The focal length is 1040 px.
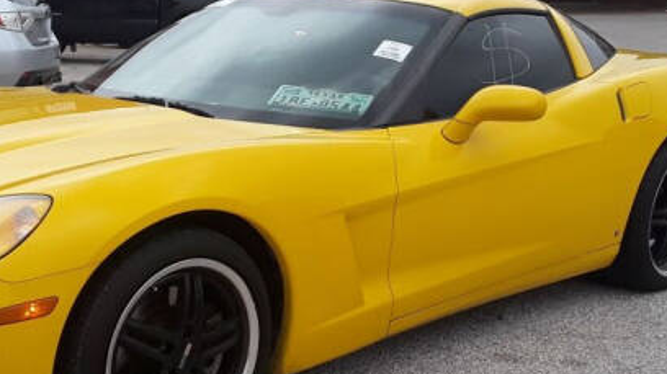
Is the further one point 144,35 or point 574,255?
point 144,35

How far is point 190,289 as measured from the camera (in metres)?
2.71

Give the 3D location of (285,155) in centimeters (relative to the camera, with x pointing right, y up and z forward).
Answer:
(-14, 9, 296)

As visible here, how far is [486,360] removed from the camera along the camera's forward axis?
12.2 ft

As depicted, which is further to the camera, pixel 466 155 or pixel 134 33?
pixel 134 33

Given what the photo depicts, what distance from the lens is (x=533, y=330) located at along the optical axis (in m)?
4.06

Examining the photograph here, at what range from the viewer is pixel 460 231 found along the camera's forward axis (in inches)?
137

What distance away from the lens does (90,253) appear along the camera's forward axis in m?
2.39

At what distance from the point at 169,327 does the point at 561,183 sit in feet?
5.84

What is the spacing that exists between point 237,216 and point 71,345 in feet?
1.93

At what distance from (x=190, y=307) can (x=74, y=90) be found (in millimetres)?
1436

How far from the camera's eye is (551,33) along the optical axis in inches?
169

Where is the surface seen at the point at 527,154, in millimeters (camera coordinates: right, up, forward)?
(675, 113, 3728)

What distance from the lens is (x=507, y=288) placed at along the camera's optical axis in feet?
12.4

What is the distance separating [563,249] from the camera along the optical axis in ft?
13.1

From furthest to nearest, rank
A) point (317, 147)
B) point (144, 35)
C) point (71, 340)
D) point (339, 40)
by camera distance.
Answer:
point (144, 35), point (339, 40), point (317, 147), point (71, 340)

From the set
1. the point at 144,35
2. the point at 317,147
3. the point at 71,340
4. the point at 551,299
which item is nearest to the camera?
the point at 71,340

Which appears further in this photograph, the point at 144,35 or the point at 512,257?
the point at 144,35

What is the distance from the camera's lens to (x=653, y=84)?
14.6 ft

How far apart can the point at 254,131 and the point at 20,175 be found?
0.77 metres

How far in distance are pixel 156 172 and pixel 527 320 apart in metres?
2.06

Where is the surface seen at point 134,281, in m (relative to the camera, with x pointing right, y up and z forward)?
(-0.48, -0.23, 2.50)

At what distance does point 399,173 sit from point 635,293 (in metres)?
1.83
